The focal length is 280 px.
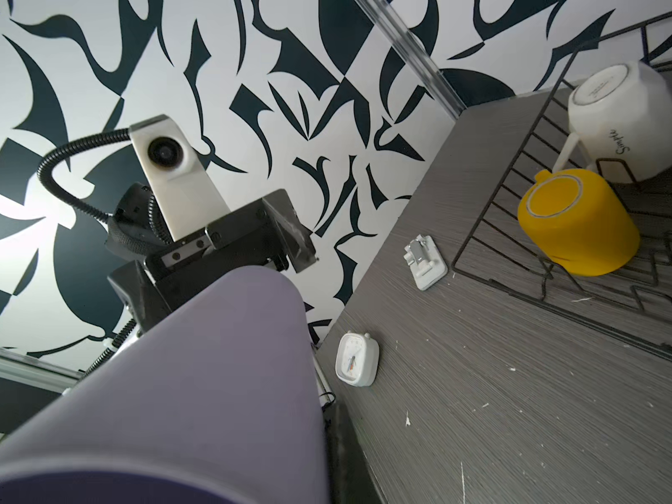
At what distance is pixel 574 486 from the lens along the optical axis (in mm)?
291

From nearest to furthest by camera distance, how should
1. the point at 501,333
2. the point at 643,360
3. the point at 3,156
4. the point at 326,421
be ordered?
the point at 326,421, the point at 643,360, the point at 501,333, the point at 3,156

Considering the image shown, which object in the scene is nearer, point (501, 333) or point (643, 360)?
point (643, 360)

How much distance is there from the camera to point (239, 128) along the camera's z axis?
615 mm

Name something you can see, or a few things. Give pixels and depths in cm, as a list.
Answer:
- yellow mug (580,223): 29.3 cm
- faceted white mug (627,118): 30.4 cm

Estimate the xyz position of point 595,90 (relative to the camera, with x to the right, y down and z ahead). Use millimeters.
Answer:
(282, -164, 323)

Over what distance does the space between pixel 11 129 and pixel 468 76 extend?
0.928 metres

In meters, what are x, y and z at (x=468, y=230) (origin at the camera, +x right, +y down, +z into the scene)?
(0.249, -0.038, 0.548)

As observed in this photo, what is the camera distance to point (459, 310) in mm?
482

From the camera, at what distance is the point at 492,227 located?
496 mm

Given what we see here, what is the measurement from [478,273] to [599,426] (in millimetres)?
233

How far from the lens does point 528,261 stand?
43.3cm

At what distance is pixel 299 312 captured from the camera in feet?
0.437

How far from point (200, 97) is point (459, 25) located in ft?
1.801

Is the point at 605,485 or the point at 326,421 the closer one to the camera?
the point at 326,421

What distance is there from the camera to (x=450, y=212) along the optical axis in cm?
60.7

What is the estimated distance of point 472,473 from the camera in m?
0.361

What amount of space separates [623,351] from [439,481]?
0.860ft
